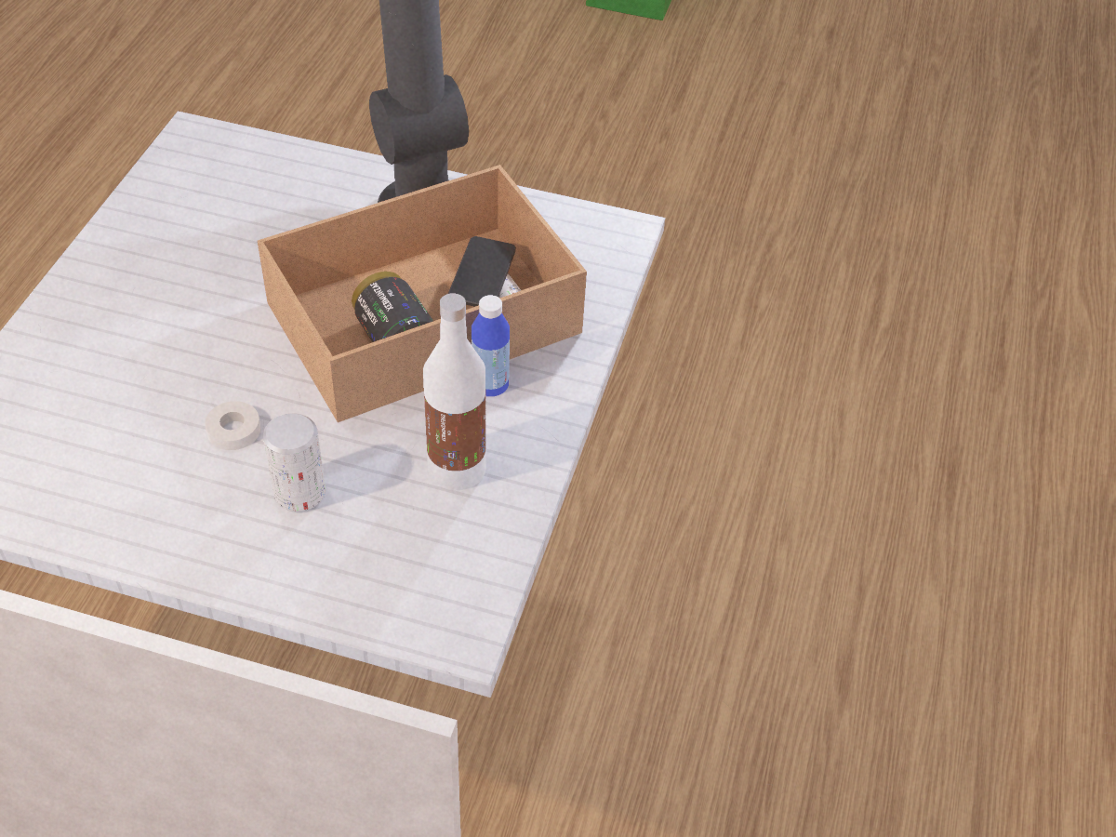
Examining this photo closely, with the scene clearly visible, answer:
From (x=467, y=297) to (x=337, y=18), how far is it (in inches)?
88.64

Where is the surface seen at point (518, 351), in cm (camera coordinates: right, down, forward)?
(-5.6, -9.5, 193.9)

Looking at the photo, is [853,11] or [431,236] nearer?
[431,236]

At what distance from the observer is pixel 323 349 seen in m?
1.776

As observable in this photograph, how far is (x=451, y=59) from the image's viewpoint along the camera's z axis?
3.782 metres

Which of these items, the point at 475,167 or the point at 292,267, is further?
the point at 475,167

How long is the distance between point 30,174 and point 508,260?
1.906m

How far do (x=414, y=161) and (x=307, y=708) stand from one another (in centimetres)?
89.7

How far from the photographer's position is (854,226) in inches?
133.18

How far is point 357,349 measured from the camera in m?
1.778

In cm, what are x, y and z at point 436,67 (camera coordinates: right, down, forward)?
(-16.9, -48.9, 191.2)

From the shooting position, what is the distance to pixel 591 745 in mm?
2424

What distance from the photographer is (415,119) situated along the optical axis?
194.1 cm

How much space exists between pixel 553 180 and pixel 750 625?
1358 mm

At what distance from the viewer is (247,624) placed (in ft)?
5.435

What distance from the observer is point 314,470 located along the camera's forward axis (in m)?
1.707

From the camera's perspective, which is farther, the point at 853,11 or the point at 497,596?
the point at 853,11
